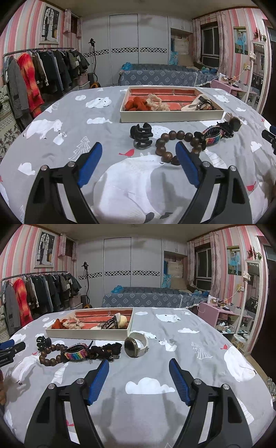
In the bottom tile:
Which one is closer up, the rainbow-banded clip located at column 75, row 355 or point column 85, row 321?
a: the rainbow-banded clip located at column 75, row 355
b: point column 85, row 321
a
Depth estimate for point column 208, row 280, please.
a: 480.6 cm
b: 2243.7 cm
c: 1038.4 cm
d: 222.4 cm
d
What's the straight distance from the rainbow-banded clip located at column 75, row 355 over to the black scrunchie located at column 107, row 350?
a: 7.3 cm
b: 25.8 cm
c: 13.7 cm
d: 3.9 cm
a
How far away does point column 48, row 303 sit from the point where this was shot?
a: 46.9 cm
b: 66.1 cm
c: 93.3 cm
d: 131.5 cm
d
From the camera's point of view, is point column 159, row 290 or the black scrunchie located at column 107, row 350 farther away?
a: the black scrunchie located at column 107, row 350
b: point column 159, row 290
b
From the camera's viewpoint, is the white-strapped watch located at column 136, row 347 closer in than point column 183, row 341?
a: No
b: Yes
b
